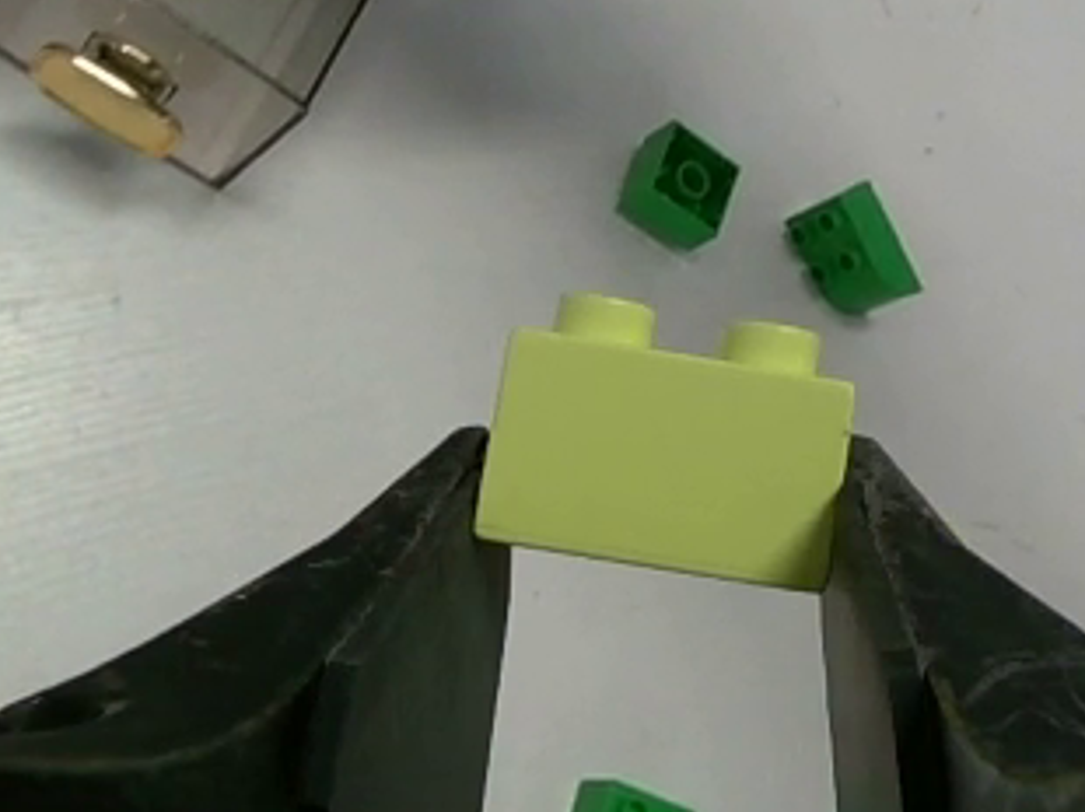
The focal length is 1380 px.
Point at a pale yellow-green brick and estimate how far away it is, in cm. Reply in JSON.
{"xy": [677, 456], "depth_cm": 12.1}
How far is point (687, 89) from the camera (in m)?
0.520
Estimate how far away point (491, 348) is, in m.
0.438
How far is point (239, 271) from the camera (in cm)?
39.4
